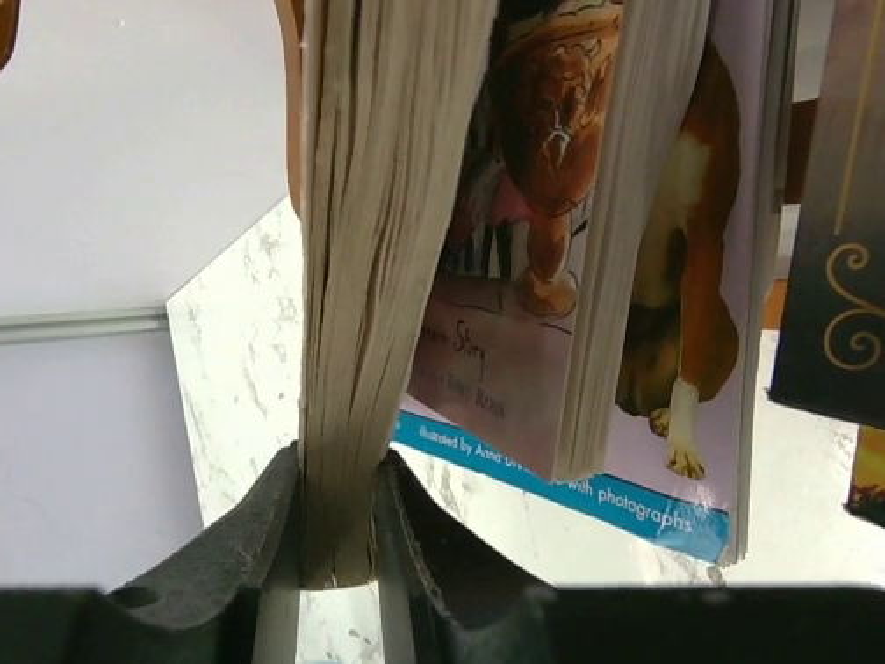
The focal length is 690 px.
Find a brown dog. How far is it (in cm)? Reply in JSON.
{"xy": [680, 338], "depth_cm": 14.2}
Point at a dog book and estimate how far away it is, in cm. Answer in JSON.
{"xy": [485, 410], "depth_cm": 15.5}
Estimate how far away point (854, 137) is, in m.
0.09
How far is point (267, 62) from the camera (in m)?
0.40
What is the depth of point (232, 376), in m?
0.77
